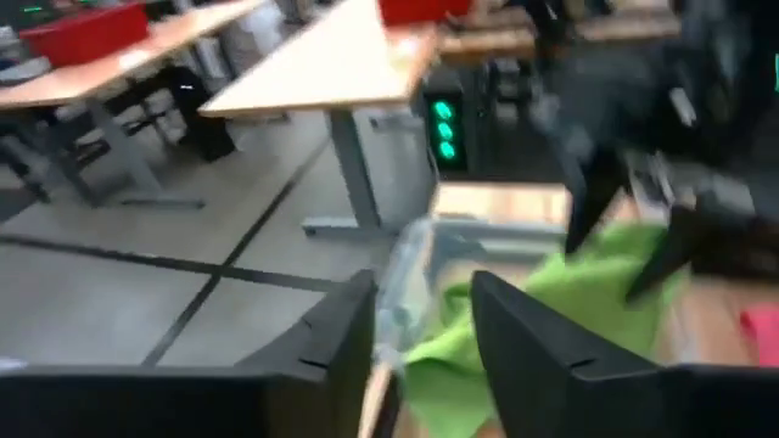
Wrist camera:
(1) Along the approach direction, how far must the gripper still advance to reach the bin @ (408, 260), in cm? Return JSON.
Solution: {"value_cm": 29.1}
